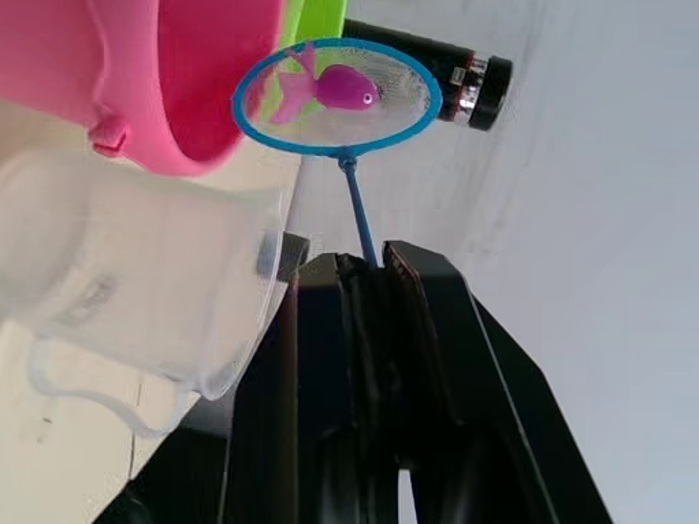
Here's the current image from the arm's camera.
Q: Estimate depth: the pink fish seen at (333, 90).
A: ~19.5 centimetres
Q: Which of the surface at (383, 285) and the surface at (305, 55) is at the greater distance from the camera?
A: The surface at (305, 55)
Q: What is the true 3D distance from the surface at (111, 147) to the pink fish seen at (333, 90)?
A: ~8.2 centimetres
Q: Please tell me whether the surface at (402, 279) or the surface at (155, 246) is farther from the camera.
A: The surface at (155, 246)
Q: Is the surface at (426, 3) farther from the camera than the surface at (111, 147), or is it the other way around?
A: The surface at (426, 3)
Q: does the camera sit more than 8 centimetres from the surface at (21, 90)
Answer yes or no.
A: Yes
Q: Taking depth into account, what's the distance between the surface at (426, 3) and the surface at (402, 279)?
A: ~67.3 centimetres
